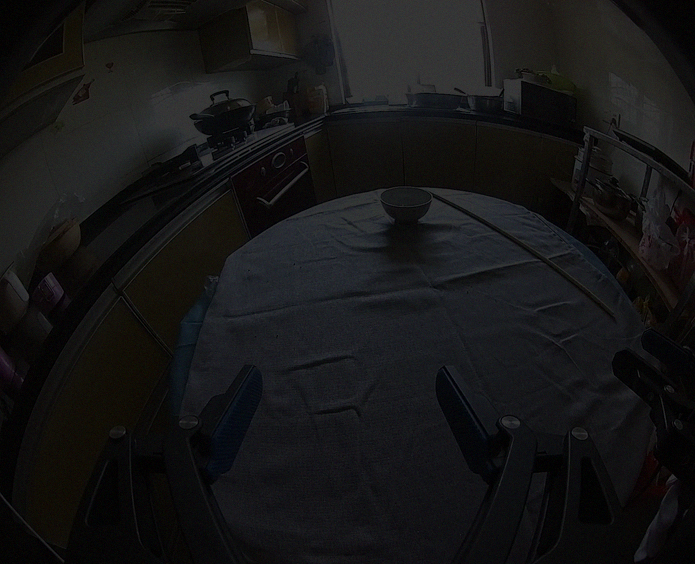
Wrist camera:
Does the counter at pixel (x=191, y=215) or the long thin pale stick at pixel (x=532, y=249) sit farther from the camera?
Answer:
The counter.
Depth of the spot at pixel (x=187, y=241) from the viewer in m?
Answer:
About 0.520m.
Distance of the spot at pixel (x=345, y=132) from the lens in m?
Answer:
About 1.321m.
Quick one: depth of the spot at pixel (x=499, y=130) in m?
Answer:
About 1.081m.
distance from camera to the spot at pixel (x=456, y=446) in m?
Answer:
About 0.235m.
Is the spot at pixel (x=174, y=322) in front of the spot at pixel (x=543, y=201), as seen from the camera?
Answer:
Yep.
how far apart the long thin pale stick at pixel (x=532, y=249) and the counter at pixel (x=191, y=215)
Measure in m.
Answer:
About 0.749m.
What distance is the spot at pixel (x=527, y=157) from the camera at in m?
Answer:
About 1.119m.
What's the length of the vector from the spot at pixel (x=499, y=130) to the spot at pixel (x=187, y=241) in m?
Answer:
About 1.557m.
